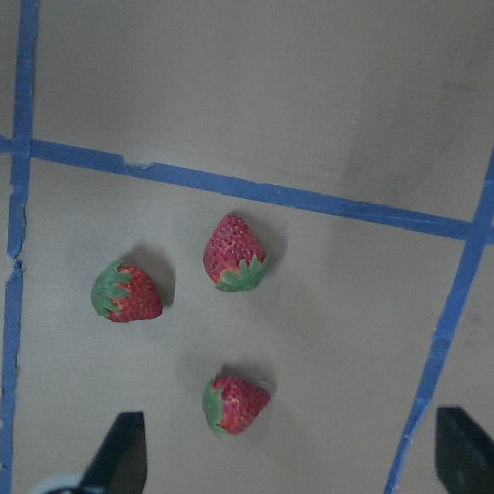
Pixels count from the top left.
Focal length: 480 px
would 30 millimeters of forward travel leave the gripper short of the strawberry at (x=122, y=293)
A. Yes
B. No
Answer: A. Yes
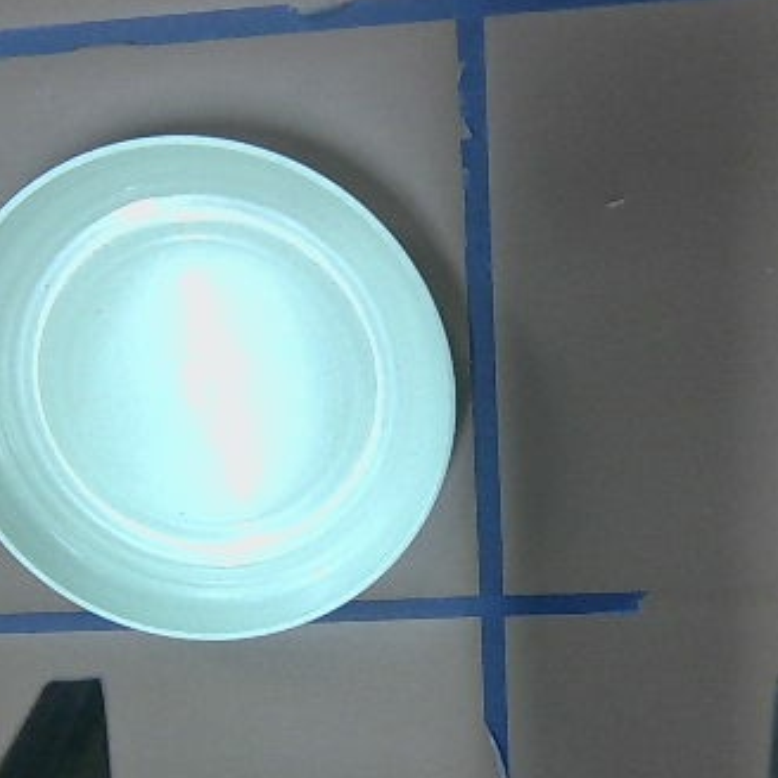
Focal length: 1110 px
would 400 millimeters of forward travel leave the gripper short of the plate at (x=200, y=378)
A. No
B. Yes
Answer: A. No
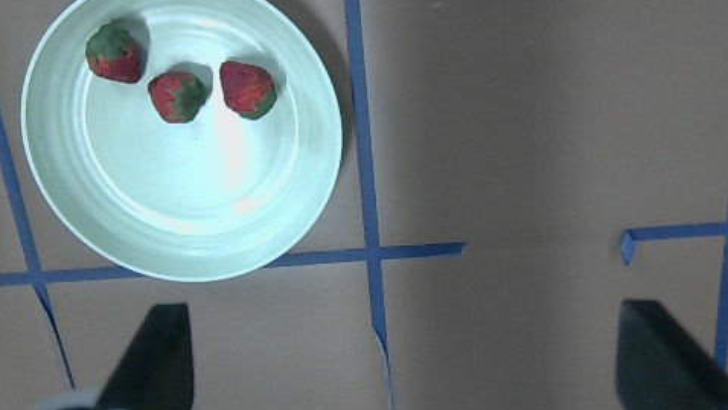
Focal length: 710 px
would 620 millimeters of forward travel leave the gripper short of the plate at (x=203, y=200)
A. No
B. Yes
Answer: A. No
